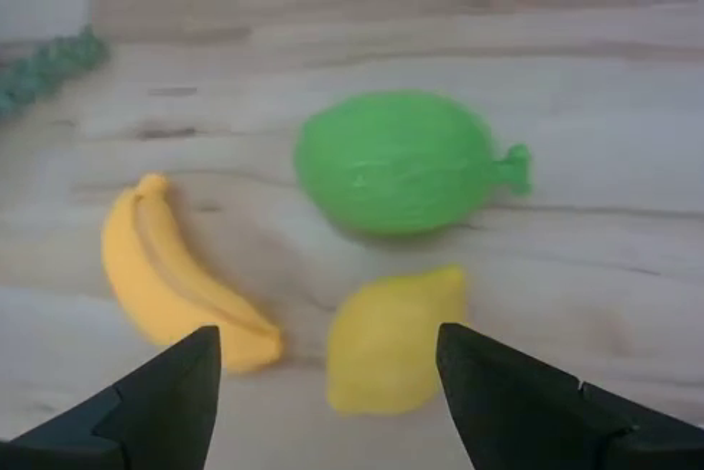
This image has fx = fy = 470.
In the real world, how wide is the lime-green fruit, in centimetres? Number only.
4.8
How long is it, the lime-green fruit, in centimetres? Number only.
8.0
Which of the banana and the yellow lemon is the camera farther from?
banana
